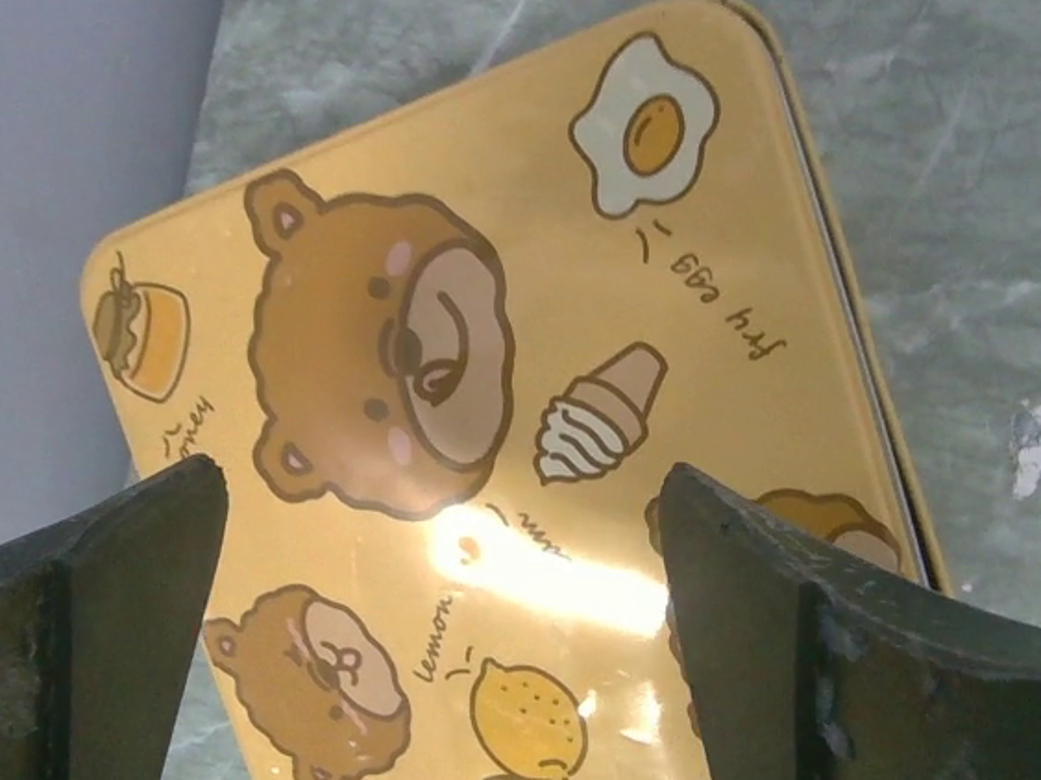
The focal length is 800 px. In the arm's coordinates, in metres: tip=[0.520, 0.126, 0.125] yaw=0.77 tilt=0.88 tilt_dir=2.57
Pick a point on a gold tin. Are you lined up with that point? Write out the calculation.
Gold tin: pixel (503, 307)
Where the gripper would land if lowered straight down: (490, 446)
Gap right in the picture ≈ 0.004 m
Gap up in the picture ≈ 0.033 m
Picture right, in the arm's axes = (cos(yaw), sin(yaw)) = (cos(0.77), sin(0.77)) = (0.718, 0.696)
Picture up, in the arm's axes = (-sin(yaw), cos(yaw)) = (-0.696, 0.718)
Move = gap right * picture right + gap up * picture up = 0.004 * (0.718, 0.696) + 0.033 * (-0.696, 0.718) = (-0.020, 0.026) m
New position = tip + move = (0.520, 0.126) + (-0.020, 0.026) = (0.500, 0.152) m
Length of the move = sqrt((-0.020)^2 + 0.026^2) = 0.033 m
Lined up (within 0.02 m)? 0.033 >= 0.02, so no
